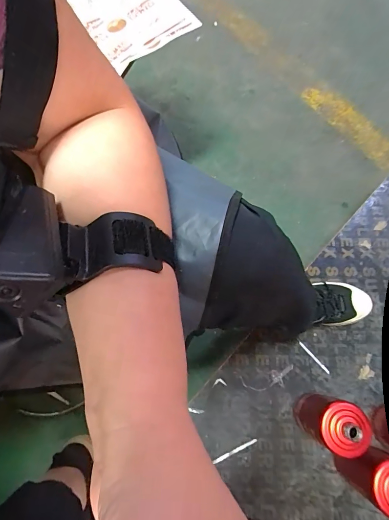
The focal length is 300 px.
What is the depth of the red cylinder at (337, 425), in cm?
56.0
